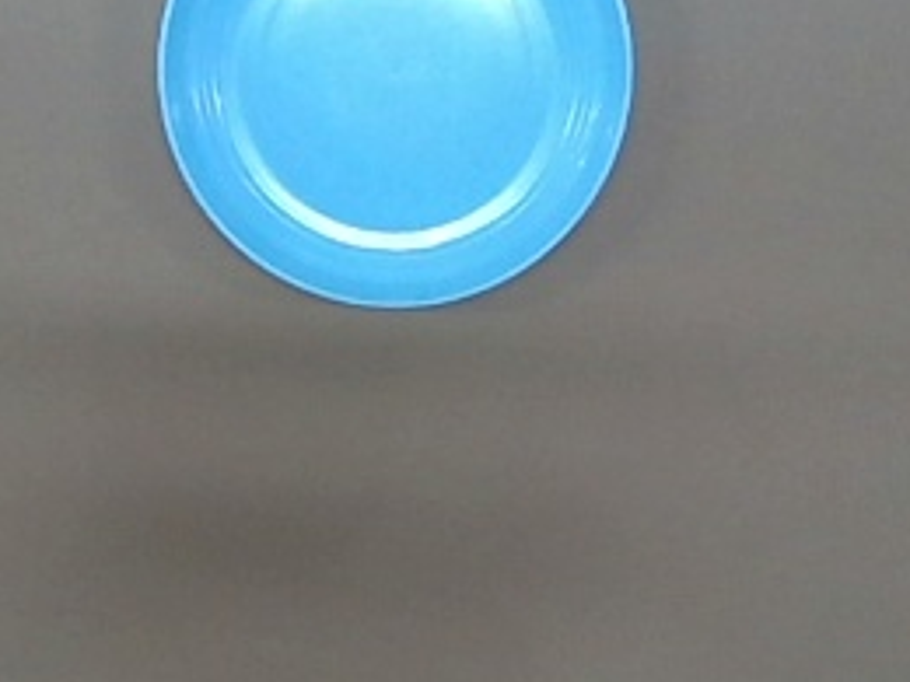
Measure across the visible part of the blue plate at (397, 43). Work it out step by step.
True size: about 19.7 cm
Opposite edges: (159, 68), (631, 68)
Size in the image = 631 - 159 = 472 px
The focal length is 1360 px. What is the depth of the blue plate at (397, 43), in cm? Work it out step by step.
Distance from the camera = focal length * true size / size in the image = 1360 * 19.7 / 472 = 56.8 cm
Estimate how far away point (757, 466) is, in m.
0.626
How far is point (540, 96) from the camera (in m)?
0.582
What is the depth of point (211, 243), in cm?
60.3
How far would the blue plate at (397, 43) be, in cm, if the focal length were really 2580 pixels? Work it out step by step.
Distance from the camera = focal length * true size / size in the image = 2580 * 19.7 / 472 = 107.7 cm
